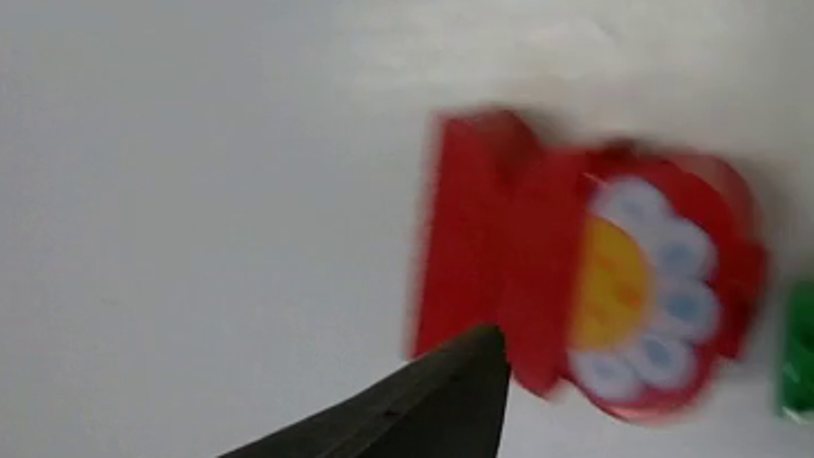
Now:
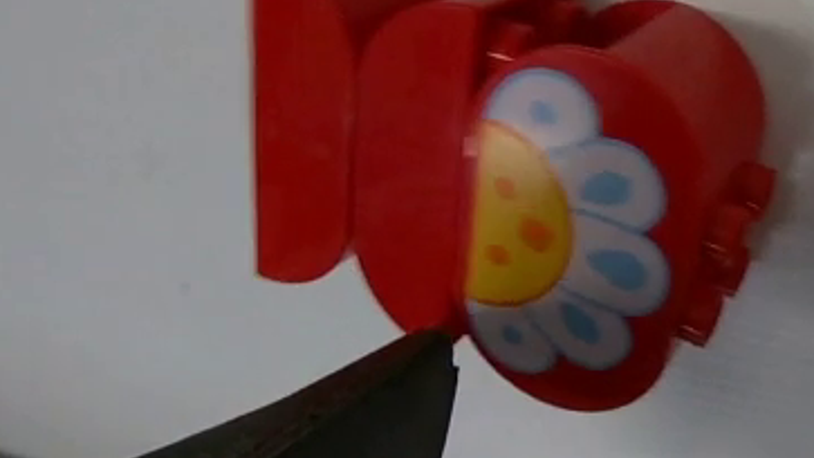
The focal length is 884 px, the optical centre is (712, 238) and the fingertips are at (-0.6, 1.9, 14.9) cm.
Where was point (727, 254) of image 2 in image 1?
[749, 295]
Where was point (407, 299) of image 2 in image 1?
[529, 361]
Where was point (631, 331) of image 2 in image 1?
[691, 353]
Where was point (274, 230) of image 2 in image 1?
[433, 325]
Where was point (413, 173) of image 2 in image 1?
[537, 267]
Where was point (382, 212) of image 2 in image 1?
[515, 299]
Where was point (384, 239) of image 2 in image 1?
[516, 320]
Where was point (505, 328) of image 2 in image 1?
[601, 367]
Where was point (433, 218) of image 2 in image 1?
[550, 297]
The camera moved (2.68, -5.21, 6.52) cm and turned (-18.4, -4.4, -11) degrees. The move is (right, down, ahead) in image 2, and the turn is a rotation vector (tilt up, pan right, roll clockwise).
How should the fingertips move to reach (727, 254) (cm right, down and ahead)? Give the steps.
Same point in image 1: (749, 295)
Lens distortion: small
Without the rotation = (749, 295) rotated by (18.4, 4.4, 11) degrees = (836, 20)
Shift in y = 20 − 254 = -234 px
Pixels from centre = 20 − 238 = -218 px
Depth = (focal length × move down − pixels from centre × move ahead) / shift = (884 × (-5.21) − (-218) × 6.52) / (-234) = (-4605.64 − (-1421.36)) / (-234) = -3184.28 / (-234) = 13.6 cm
Right of the camera = (x − centre x) × depth / focal length = (727 − 712) × 13.6 / 884 = 0.2 cm
Down from the camera = (y − centre y) × depth / focal length = (254 − 238) × 13.6 / 884 = 0.2 cm
From the fingertips = (right, down, depth) − fingertips = (0.2, 0.2, 13.6) − (-0.6, 1.9, 14.9) = (0.8, -1.7, -1.3) cm
Is that point where the fingertips would close? no
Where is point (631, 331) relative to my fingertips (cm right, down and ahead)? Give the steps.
Same point in image 1: (691, 353)
Lens distortion: small
Without the rotation = (691, 353) rotated by (18.4, 4.4, 11) degrees = (765, 68)
Shift in y = 68 − 331 = -263 px
Pixels from centre = 68 − 238 = -170 px
Depth = (focal length × move down − pixels from centre × move ahead) / shift = (884 × (-5.21) − (-170) × 6.52) / (-263) = (-4605.64 − (-1108.4)) / (-263) = -3497.24 / (-263) = 13.3 cm
Right of the camera = (x − centre x) × depth / focal length = (631 − 712) × 13.3 / 884 = -1.2 cm
Down from the camera = (y − centre y) × depth / focal length = (331 − 238) × 13.3 / 884 = 1.4 cm
From the fingertips = (right, down, depth) − fingertips = (-1.2, 1.4, 13.3) − (-0.6, 1.9, 14.9) = (-0.6, -0.5, -1.6) cm
Is that point where the fingertips would close? maybe
